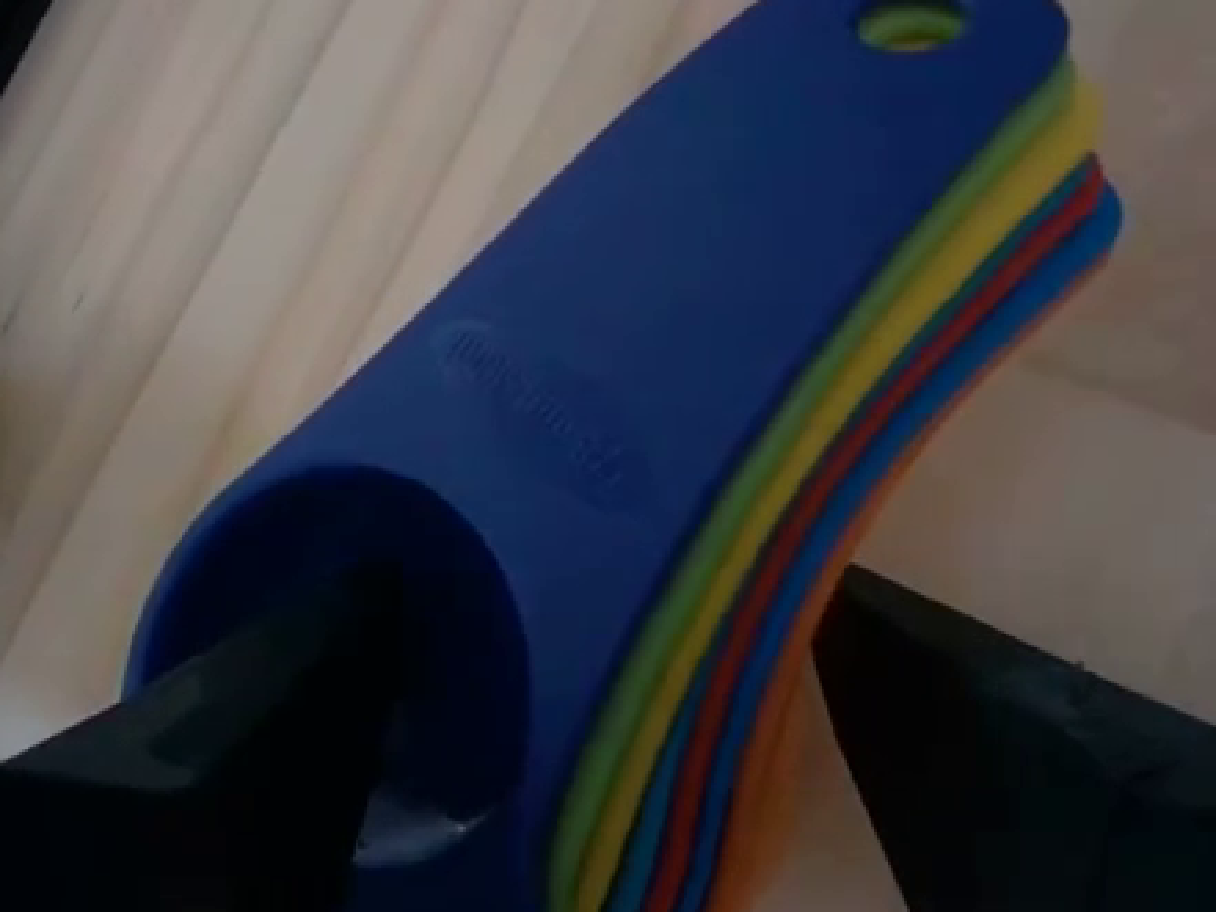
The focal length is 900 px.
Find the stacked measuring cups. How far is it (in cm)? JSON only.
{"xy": [701, 502], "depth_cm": 7.7}
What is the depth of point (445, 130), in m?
0.198
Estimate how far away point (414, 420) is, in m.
0.089
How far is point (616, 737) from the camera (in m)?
0.076
